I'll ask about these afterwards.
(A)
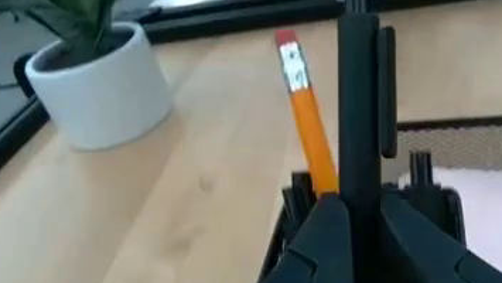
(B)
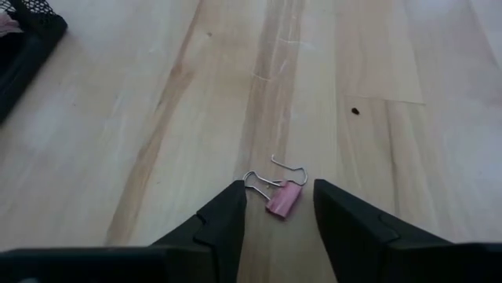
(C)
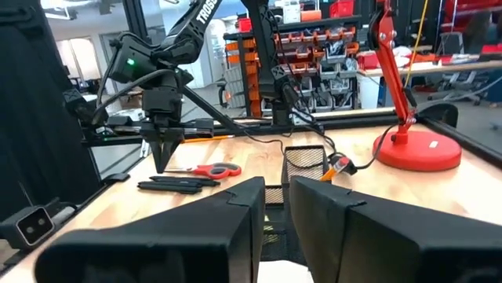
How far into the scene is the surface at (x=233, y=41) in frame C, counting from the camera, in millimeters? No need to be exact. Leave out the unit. 2526
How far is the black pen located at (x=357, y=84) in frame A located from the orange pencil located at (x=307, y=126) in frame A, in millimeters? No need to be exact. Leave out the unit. 34
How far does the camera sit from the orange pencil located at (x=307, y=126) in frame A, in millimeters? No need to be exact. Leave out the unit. 133
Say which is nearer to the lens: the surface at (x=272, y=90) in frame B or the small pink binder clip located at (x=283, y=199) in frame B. small pink binder clip located at (x=283, y=199) in frame B
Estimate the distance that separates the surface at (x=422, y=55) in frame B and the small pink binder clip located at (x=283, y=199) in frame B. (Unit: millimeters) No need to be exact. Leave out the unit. 105
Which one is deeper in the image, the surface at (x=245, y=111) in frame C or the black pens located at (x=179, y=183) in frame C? surface at (x=245, y=111) in frame C
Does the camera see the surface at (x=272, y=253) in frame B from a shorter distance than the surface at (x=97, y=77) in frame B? yep
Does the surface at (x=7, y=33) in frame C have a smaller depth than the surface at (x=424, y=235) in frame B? nope
